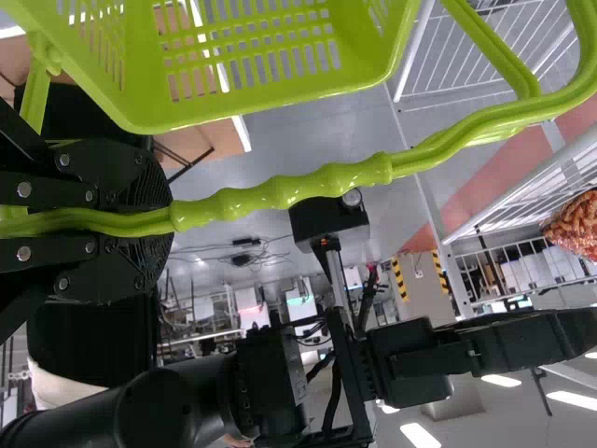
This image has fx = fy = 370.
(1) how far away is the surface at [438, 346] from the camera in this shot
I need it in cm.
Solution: 23.7 cm
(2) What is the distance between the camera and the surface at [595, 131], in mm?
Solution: 262 mm
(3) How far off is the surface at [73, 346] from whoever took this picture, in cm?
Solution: 118.7 cm
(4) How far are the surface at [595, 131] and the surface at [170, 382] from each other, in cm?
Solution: 36.6 cm
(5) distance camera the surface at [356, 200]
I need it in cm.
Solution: 263.8 cm
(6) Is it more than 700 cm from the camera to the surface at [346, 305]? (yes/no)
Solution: no
